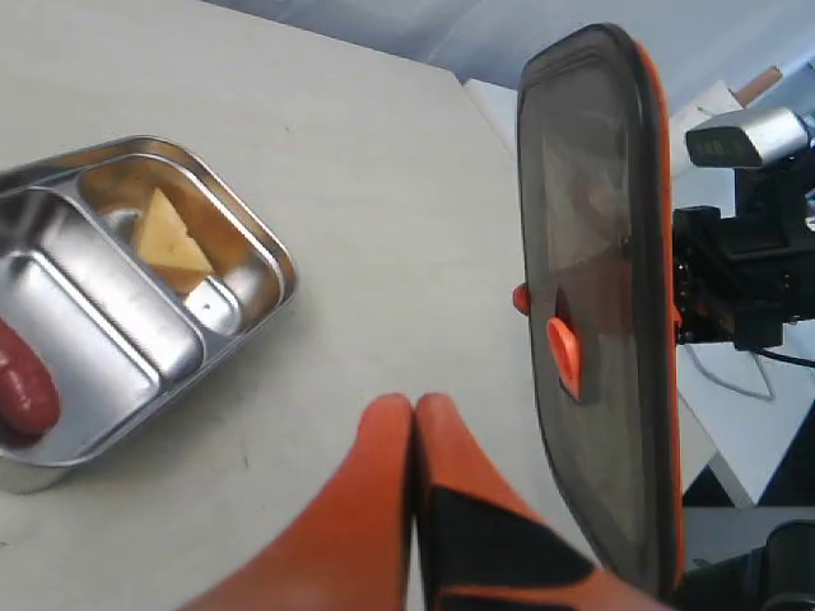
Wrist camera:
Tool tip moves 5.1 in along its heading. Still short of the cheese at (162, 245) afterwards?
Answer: yes
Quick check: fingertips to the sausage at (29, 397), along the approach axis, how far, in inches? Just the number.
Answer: 7.2
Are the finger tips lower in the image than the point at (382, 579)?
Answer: no
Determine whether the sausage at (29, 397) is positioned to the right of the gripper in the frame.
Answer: no
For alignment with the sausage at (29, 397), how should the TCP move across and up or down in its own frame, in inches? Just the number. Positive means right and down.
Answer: (-7.7, 4.0)
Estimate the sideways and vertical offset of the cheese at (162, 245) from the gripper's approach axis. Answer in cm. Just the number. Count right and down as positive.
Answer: (-16.3, 5.5)
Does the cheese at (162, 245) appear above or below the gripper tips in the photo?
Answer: above
